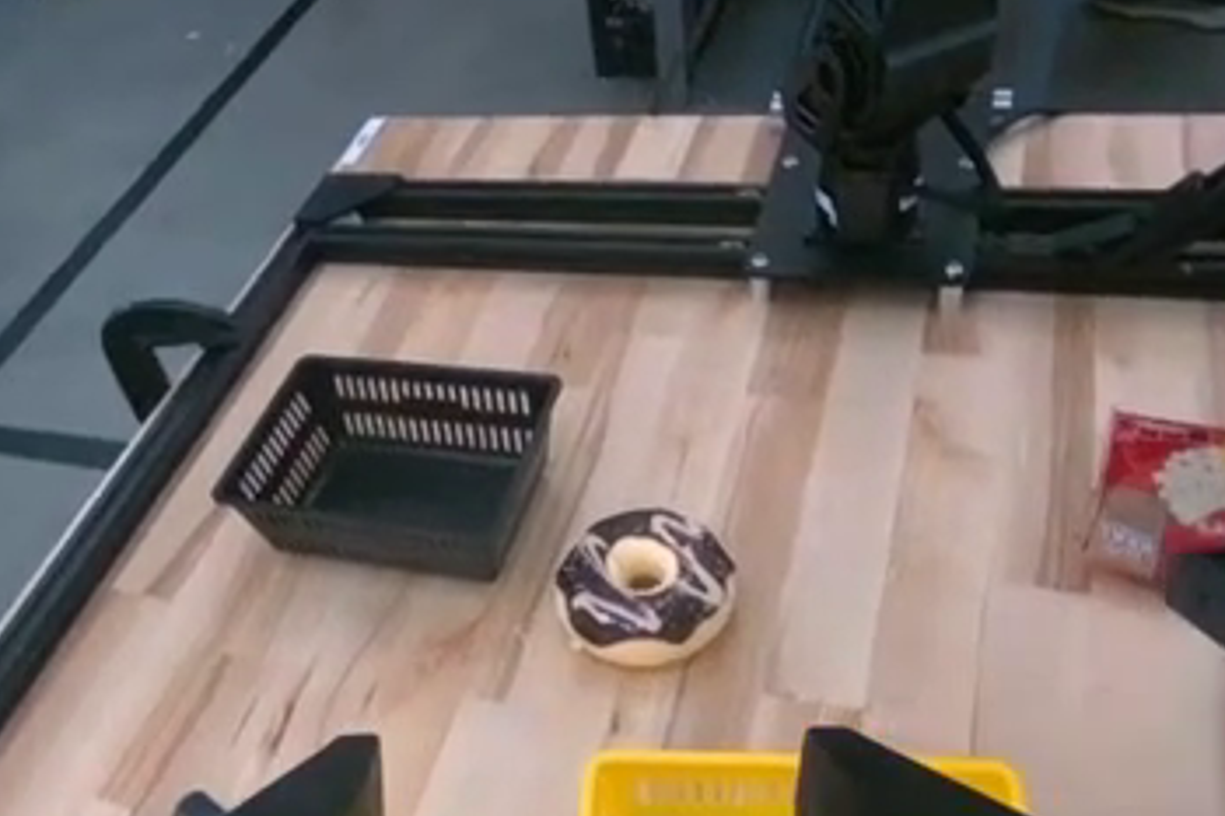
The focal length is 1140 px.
The width of the chocolate donut at 645,572 is 8 cm.
In camera coordinates, the yellow basket at 684,810 has a depth of 44 cm.
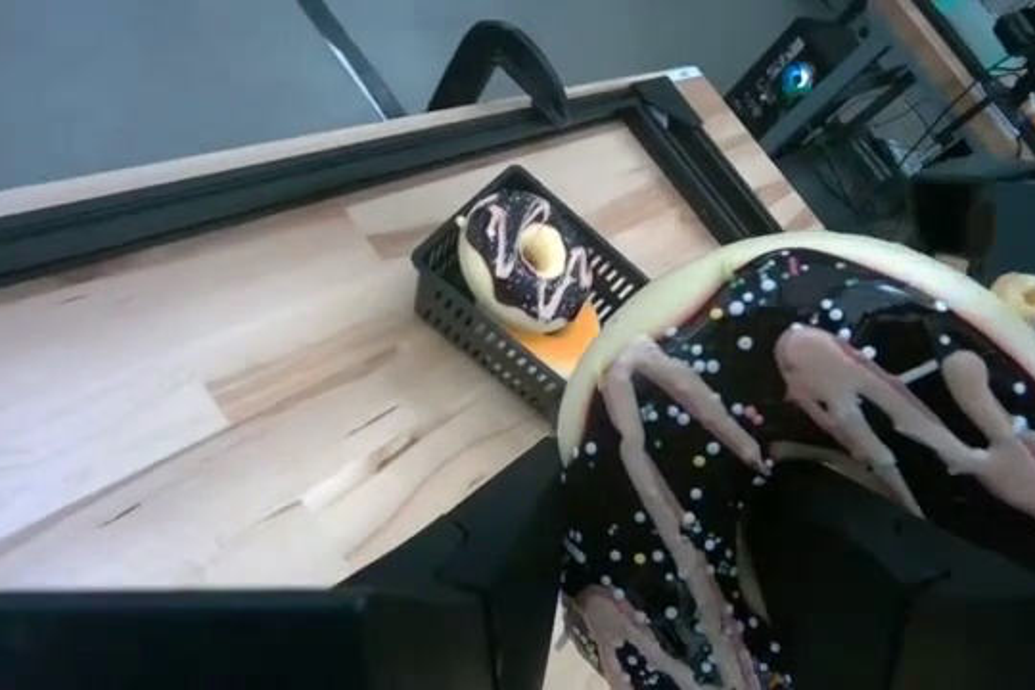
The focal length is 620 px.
The width of the chocolate-iced donut at 524,255 is 8 cm.
In camera coordinates, the chocolate-iced donut at 524,255 has a depth of 34 cm.
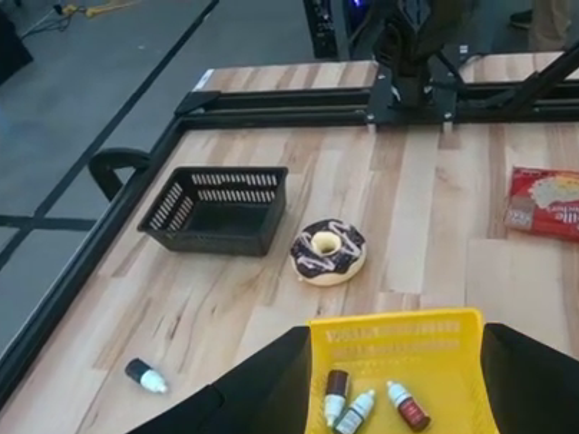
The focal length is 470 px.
In camera coordinates, the small bottle at 412,413 has a depth of 39 cm.
